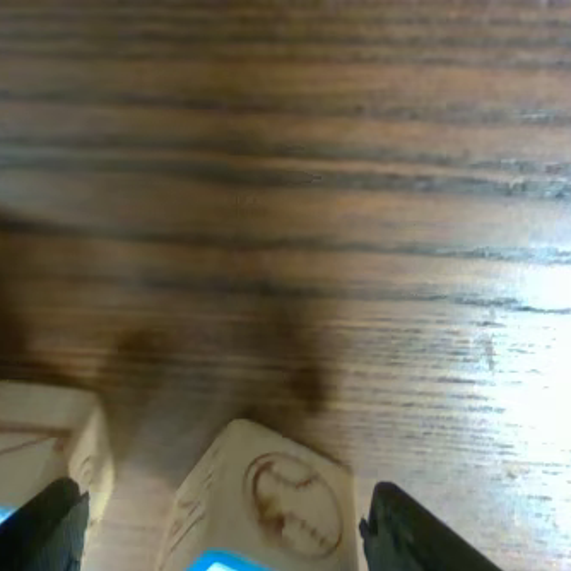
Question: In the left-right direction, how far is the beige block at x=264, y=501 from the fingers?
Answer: right 8mm

